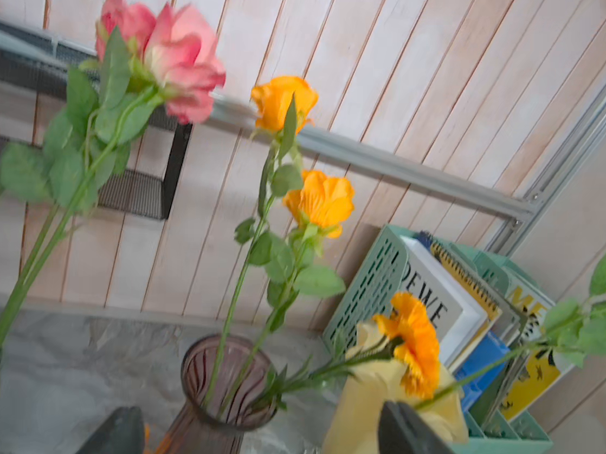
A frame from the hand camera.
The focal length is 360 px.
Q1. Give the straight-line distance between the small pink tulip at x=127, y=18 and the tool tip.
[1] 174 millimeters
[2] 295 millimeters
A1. 2

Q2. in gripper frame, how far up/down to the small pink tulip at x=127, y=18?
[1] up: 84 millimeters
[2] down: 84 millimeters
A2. 1

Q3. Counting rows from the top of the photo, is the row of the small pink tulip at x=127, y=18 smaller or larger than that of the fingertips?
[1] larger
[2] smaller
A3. 2

